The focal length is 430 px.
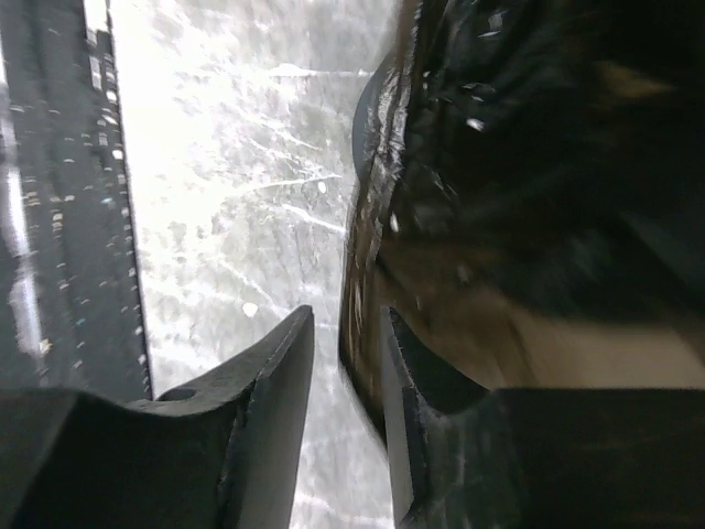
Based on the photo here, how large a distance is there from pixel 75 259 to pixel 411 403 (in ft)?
0.971

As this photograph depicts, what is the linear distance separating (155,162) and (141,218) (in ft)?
0.132

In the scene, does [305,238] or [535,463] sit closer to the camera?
[535,463]

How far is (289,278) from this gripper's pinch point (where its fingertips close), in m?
0.187

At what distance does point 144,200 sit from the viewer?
0.979ft

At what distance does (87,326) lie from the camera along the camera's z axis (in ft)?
0.964

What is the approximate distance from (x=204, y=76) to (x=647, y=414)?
33.2cm

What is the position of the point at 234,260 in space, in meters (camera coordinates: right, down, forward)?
(-0.093, -0.001, 0.318)

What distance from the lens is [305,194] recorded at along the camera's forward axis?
0.327m

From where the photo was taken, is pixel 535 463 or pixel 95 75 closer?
pixel 535 463

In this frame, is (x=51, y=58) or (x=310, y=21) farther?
(x=310, y=21)

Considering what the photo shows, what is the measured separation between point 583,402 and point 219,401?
55 mm

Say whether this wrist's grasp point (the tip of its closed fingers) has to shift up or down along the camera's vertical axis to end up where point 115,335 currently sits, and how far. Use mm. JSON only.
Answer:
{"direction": "down", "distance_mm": 33}

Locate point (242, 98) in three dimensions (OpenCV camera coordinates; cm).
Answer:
(-8.5, -11.7, 31.0)

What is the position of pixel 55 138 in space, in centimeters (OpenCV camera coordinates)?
(-19.9, -8.1, 27.9)

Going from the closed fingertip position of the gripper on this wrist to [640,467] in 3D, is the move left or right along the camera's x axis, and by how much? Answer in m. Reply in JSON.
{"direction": "right", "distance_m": 0.025}

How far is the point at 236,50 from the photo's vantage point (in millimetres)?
306

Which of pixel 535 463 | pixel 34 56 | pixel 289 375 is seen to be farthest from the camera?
pixel 34 56

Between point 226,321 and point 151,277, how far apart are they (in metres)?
0.061

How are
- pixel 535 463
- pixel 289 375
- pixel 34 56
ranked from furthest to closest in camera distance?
pixel 34 56 → pixel 289 375 → pixel 535 463

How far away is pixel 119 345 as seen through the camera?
11.84 inches

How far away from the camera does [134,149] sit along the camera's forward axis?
294 mm

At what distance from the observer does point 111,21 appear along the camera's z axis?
0.284 meters

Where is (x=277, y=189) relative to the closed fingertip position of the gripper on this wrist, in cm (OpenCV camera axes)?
(-5.7, -7.3, 17.2)

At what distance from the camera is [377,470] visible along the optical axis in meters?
0.363

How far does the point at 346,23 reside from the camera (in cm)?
32.5

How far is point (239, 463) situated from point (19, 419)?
0.116 ft
